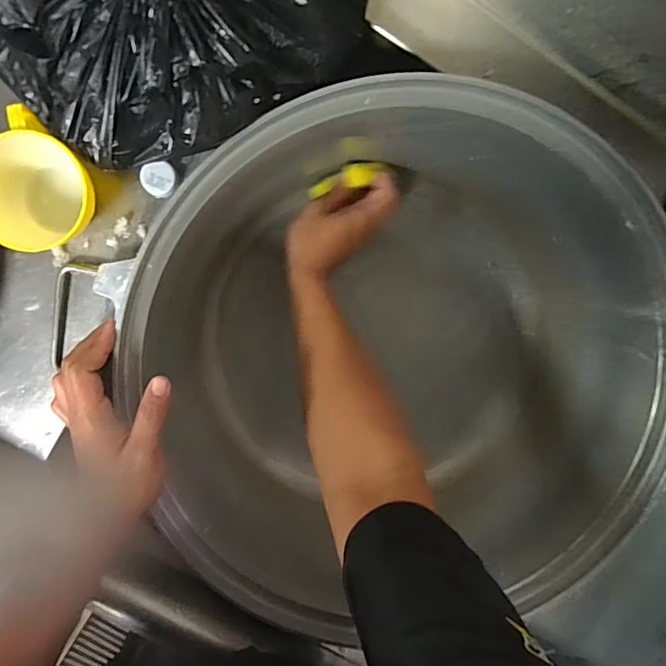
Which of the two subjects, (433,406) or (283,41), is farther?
(433,406)

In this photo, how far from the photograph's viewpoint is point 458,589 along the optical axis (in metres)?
0.330

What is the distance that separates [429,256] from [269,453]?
335mm

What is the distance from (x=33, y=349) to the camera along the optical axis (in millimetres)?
414

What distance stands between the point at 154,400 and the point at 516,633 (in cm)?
29.7

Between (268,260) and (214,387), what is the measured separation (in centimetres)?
17.8

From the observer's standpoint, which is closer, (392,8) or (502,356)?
(392,8)

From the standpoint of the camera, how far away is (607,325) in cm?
51.6

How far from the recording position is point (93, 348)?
36.7cm

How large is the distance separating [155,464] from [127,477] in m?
0.023

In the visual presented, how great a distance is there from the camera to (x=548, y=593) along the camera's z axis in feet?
1.594

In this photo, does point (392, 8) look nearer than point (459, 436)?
Yes

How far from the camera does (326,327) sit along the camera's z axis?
0.476m

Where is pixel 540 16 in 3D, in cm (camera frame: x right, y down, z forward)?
(16.5, -25.5, 39.0)

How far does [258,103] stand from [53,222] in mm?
204

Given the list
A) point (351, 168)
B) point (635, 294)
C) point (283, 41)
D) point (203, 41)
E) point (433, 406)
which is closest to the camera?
point (203, 41)

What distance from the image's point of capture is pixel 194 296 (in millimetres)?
506

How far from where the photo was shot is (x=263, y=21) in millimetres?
332

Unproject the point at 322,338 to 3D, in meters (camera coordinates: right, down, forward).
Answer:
(-0.013, 0.006, 0.474)

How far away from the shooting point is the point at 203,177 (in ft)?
1.236

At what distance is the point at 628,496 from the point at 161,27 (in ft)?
1.848

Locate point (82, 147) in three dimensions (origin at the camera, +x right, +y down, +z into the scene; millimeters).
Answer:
(-191, -141, 340)

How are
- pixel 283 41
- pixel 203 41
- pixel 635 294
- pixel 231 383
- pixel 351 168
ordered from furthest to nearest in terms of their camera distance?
1. pixel 231 383
2. pixel 351 168
3. pixel 635 294
4. pixel 283 41
5. pixel 203 41
